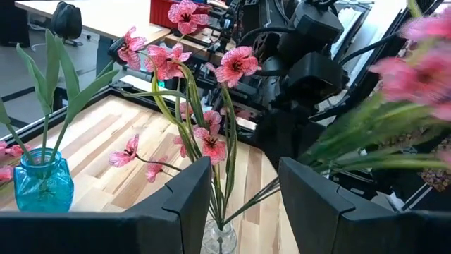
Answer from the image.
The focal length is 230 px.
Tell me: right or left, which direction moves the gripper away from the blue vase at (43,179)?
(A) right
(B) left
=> A
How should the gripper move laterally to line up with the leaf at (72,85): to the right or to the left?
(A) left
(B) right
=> A
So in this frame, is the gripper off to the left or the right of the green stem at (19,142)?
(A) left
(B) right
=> B
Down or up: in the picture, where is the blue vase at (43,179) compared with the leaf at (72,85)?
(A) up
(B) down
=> B
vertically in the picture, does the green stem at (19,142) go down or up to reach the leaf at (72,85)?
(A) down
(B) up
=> B
